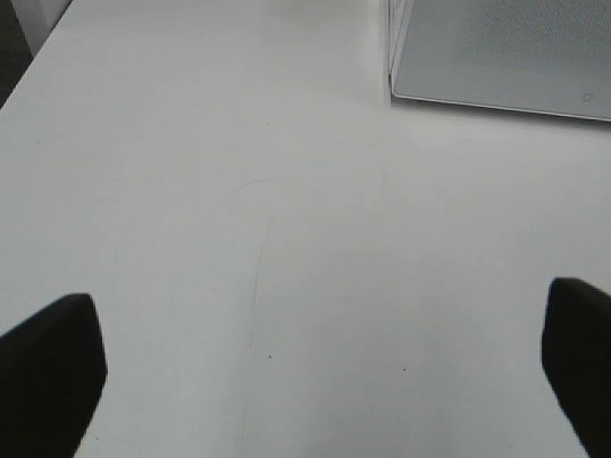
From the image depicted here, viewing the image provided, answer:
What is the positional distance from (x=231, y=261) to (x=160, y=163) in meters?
0.120

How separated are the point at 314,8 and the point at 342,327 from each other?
40.1 centimetres

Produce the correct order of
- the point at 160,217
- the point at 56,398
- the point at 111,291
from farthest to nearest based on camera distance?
1. the point at 160,217
2. the point at 111,291
3. the point at 56,398

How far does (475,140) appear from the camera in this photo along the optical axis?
52.2 cm

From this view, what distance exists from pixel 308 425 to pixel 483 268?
0.182m

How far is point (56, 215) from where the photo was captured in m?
0.449

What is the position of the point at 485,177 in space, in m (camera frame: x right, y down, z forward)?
(0.161, -0.046, 0.495)

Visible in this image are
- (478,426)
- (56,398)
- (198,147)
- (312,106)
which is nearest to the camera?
(56,398)

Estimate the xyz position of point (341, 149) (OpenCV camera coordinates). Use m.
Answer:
(0.033, -0.073, 0.507)

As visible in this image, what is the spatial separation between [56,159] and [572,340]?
1.523 feet

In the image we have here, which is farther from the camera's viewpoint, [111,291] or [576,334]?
[111,291]

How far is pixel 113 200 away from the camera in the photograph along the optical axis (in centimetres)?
46.0

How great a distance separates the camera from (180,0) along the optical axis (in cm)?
63.1

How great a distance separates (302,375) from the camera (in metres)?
0.382

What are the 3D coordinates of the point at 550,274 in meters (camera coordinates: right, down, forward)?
(0.192, 0.035, 0.438)

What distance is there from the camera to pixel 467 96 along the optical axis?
52.3 cm

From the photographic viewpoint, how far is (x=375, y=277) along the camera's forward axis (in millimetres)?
429

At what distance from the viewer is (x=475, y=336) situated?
15.91 inches

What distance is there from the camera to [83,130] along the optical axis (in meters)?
0.506

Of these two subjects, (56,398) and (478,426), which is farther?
(478,426)

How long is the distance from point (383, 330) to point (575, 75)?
0.964 feet

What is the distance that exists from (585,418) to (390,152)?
0.414m

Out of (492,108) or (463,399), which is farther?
(492,108)
